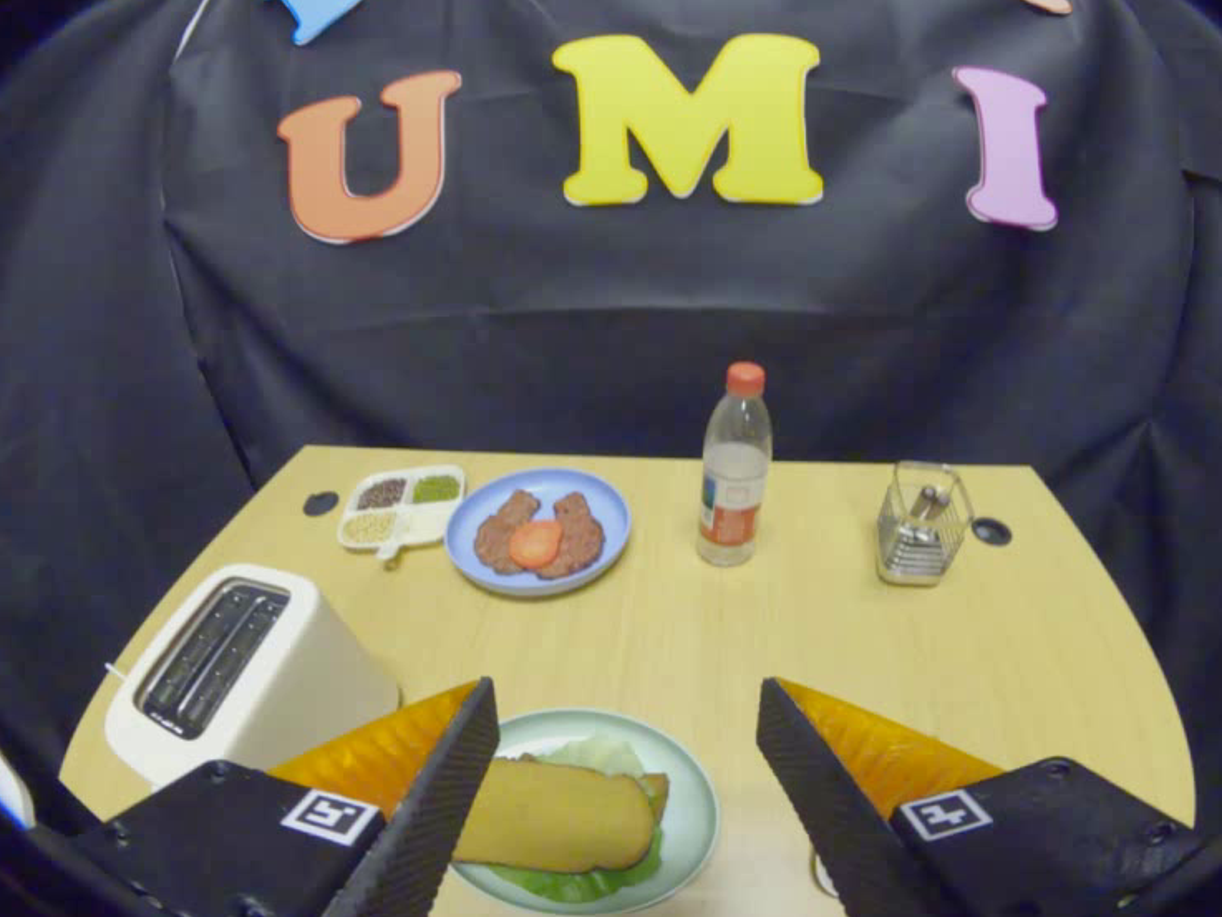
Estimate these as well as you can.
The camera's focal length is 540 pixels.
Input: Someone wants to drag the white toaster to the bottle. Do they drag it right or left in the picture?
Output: right
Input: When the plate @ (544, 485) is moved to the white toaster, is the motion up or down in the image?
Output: down
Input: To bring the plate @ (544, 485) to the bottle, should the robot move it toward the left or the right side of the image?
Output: right
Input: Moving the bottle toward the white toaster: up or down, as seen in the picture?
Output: down
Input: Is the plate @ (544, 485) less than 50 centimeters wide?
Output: Yep
